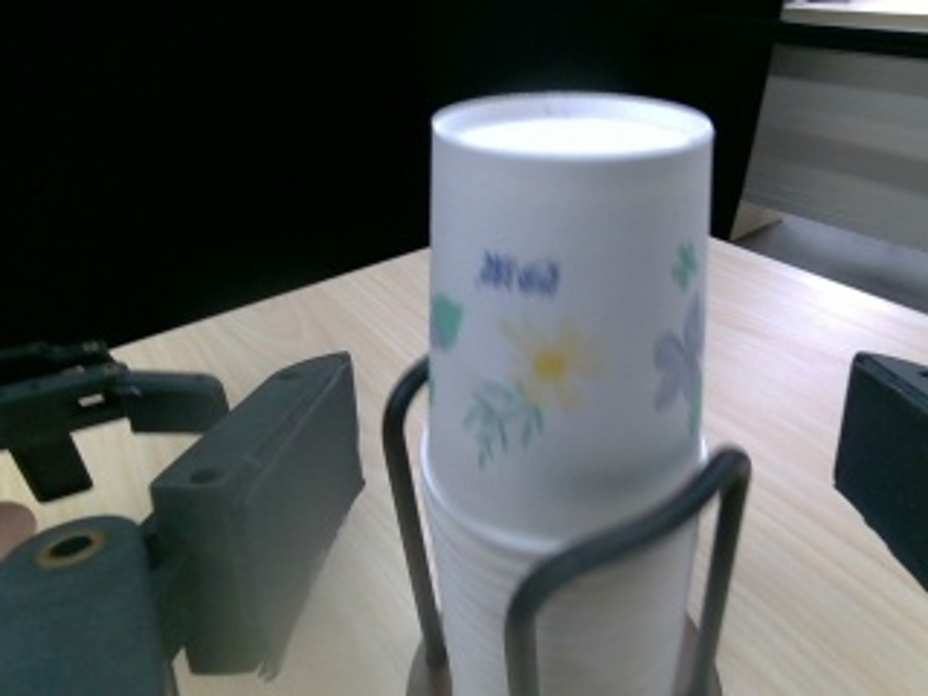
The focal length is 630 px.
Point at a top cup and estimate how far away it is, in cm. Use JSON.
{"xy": [569, 169], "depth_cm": 9.8}
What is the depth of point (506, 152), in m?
0.100
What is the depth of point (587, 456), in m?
0.124
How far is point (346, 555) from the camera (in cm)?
27.7
